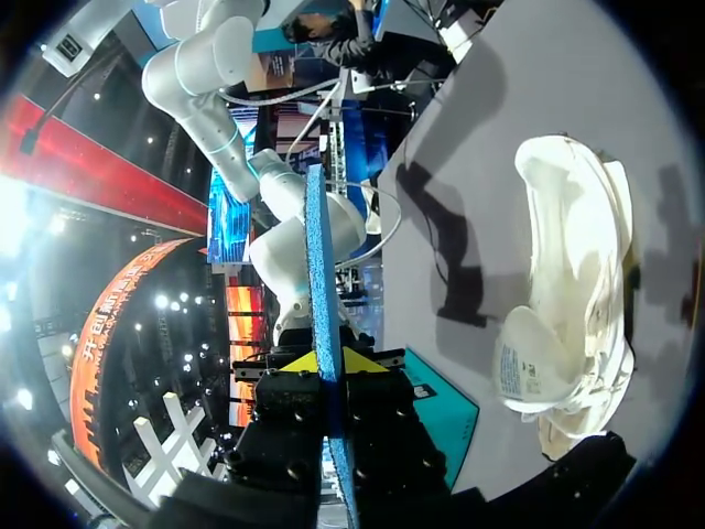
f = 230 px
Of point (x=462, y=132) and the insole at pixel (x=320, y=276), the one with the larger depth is point (x=462, y=132).
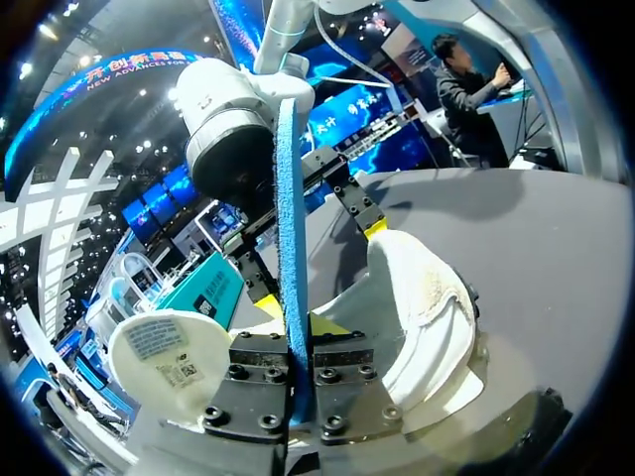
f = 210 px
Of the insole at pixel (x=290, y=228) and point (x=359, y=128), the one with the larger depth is point (x=359, y=128).
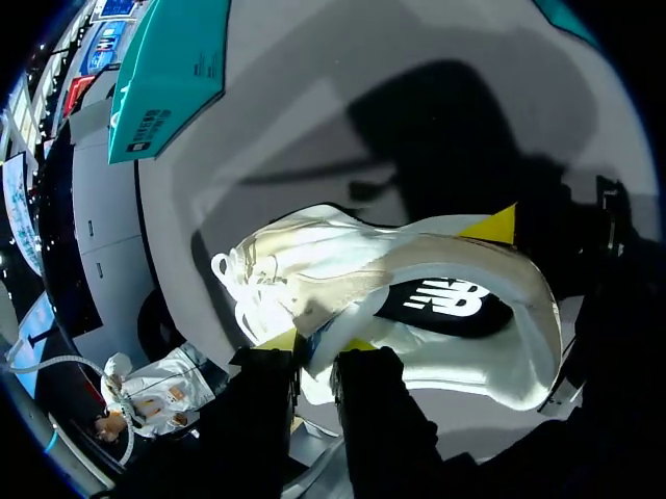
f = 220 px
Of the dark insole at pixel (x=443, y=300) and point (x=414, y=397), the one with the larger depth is point (x=414, y=397).
